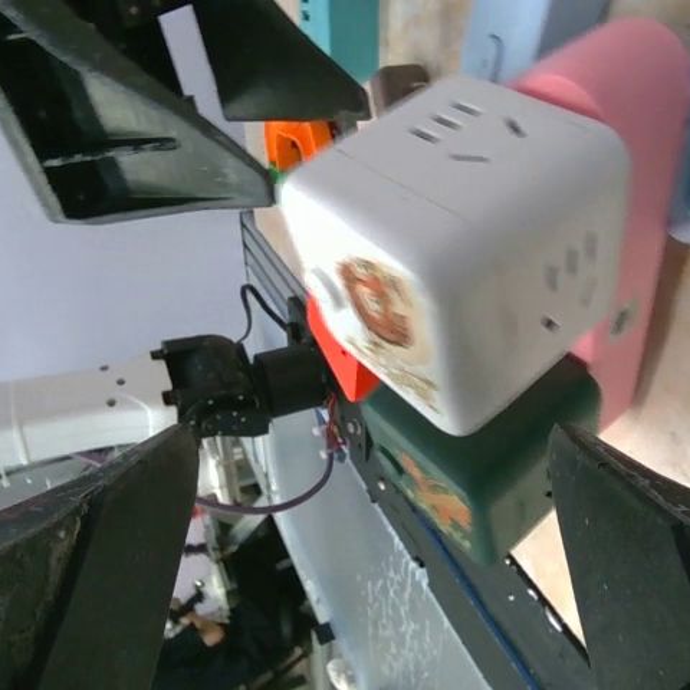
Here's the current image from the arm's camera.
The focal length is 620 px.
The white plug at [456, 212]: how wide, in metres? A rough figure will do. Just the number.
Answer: 0.08
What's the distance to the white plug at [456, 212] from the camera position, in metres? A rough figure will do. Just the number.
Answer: 0.12
